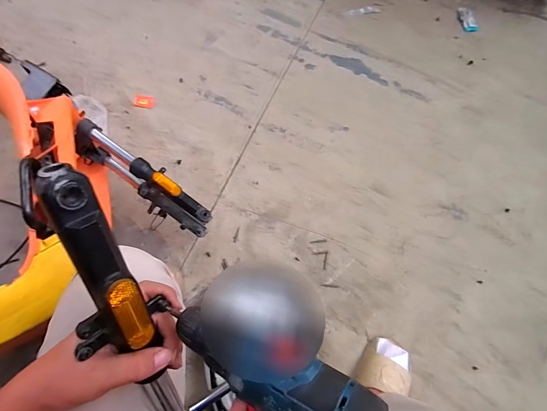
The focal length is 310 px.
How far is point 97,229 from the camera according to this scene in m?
0.21

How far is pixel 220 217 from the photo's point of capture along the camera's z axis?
3.022ft

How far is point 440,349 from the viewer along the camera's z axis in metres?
0.81

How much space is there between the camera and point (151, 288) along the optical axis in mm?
306

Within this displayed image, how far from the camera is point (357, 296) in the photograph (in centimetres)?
87.9

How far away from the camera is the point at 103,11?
1276 millimetres

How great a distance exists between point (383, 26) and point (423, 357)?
46.65 inches

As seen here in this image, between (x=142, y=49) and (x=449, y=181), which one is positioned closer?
(x=449, y=181)

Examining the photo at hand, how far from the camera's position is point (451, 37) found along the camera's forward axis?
1.26m

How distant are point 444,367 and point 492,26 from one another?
1215 mm

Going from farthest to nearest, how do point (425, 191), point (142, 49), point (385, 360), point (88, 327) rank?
point (142, 49), point (425, 191), point (385, 360), point (88, 327)

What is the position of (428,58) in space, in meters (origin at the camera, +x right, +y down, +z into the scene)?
(0.575, -0.548, 1.246)

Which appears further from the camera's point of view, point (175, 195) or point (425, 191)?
point (425, 191)

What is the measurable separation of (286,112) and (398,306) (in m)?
0.70

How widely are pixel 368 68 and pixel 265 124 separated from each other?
456mm

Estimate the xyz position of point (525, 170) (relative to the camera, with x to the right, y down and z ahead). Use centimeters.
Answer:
(74.8, -10.0, 99.1)

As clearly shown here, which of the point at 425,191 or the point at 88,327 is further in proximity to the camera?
the point at 425,191

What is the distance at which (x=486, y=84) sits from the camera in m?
1.16

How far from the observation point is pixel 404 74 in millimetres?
1234

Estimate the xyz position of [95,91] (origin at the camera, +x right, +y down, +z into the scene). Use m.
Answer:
(-0.607, -0.383, 1.056)

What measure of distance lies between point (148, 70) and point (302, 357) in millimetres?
1068

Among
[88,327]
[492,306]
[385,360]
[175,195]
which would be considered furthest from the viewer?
[492,306]

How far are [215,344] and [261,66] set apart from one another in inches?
37.51
